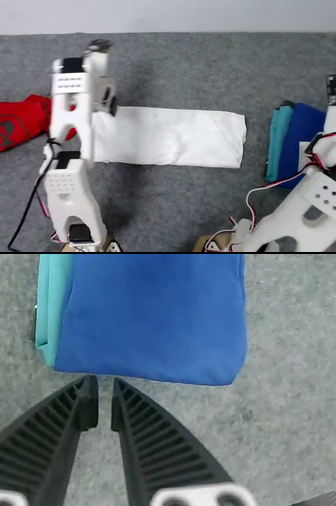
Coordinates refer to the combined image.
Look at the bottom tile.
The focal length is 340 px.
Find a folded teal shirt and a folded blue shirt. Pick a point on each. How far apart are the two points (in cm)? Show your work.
Folded teal shirt: pixel (52, 262), depth ≈ 25.8 cm
Folded blue shirt: pixel (156, 270), depth ≈ 26.6 cm
Offset across the image ≈ 7.9 cm
Depth offset = 26.6 - 25.8 = 0.8 cm
Straight-line distance = √(offset across the image² + depth offset²) = √(7.9² + 0.8²) = 7.9 cm
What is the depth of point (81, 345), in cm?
26.3
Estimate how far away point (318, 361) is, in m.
0.371
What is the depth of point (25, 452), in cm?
9.1
